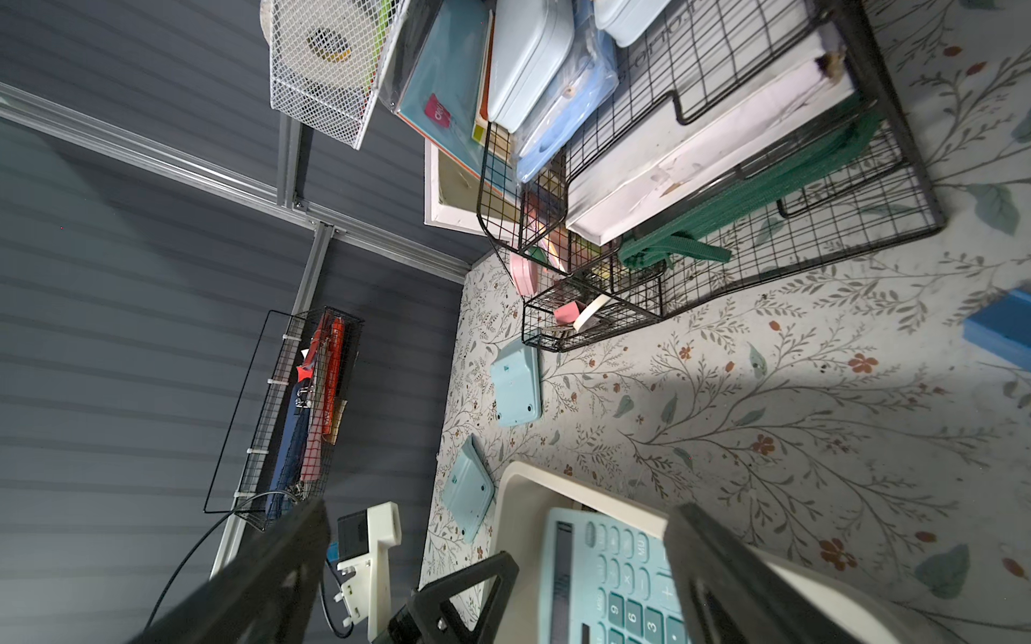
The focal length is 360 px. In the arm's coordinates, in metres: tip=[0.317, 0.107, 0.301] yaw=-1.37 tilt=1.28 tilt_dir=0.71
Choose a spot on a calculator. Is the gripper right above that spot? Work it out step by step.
Calculator: at (607, 600)
Spot straight below the gripper: (898, 538)
Gap right in the image ≈ -0.160 m
Gap up in the image ≈ -0.040 m
Image right, in the arm's axes = (cos(yaw), sin(yaw)) = (cos(-1.37), sin(-1.37)) = (0.199, -0.980)
Image up, in the arm's axes = (-sin(yaw), cos(yaw)) = (0.980, 0.199)
Move = gap right * image right + gap up * image up = -0.160 * (0.199, -0.980) + (-0.040) * (0.980, 0.199) = (-0.071, 0.149) m
New position = tip + move = (0.317, 0.107) + (-0.071, 0.149) = (0.246, 0.256) m
Length of the move = sqrt((-0.071)^2 + 0.149^2) = 0.165 m
Lined up (within 0.02 m)? 0.165 >= 0.02, so no
